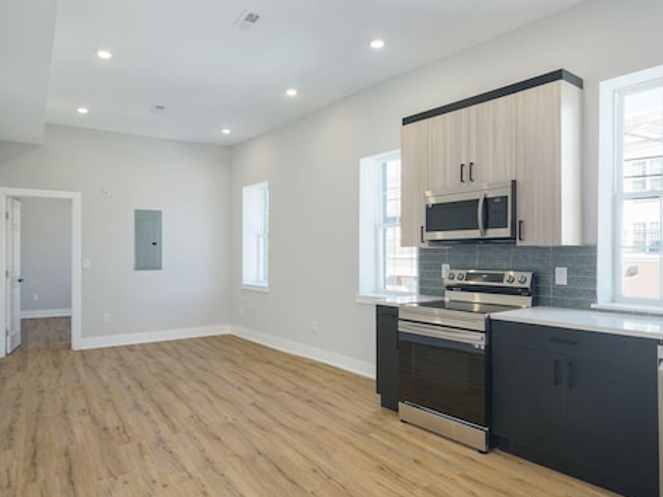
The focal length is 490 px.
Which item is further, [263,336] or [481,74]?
[263,336]

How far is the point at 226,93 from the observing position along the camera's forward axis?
507cm

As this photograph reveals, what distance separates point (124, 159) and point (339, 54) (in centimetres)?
392

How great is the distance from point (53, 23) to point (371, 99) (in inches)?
113

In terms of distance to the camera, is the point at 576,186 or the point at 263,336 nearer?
the point at 576,186

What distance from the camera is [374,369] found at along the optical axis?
189 inches

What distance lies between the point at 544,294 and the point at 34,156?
20.0ft

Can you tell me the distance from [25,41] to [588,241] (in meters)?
3.96

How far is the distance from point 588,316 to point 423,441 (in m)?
1.32

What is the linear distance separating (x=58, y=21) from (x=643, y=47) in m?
3.87

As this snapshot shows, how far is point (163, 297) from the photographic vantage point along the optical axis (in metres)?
6.94

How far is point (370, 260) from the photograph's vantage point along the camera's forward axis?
5075 millimetres

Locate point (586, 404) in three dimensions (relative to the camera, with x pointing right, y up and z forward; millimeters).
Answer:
(1381, -849, 2647)

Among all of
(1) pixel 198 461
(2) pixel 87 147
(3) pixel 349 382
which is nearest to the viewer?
(1) pixel 198 461

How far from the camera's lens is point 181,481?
2.68 m

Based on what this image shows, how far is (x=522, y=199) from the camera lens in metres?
3.25

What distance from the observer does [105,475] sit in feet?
9.02

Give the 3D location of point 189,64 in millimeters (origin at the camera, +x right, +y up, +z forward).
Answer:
(-1254, 1620, 4292)

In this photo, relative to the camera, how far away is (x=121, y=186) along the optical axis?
665 centimetres

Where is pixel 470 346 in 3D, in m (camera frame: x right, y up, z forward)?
(0.90, -0.64, 3.17)

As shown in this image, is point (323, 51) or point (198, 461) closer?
point (198, 461)

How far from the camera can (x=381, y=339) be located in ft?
12.9

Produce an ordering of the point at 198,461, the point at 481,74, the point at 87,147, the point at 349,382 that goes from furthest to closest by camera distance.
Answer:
1. the point at 87,147
2. the point at 349,382
3. the point at 481,74
4. the point at 198,461
